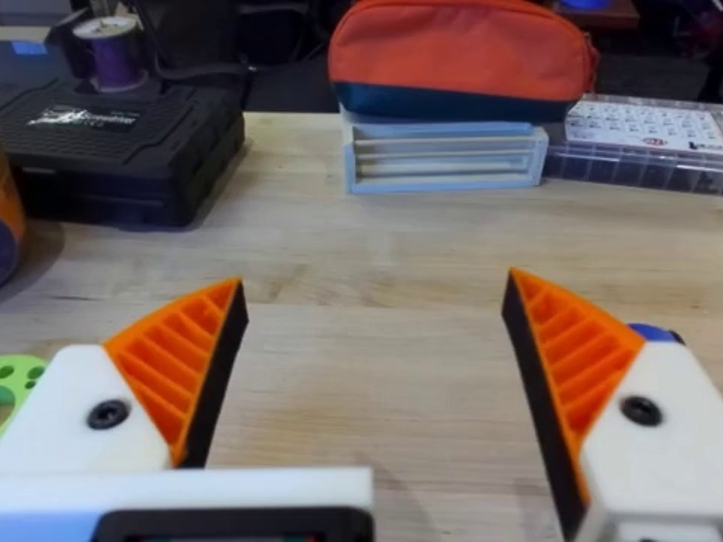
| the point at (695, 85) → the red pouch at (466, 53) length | 106 in. |
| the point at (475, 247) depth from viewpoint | 18 in. |
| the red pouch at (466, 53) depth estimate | 19 in. |
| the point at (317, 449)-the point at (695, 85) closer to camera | The point at (317, 449). |
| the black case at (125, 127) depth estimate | 19 in. |
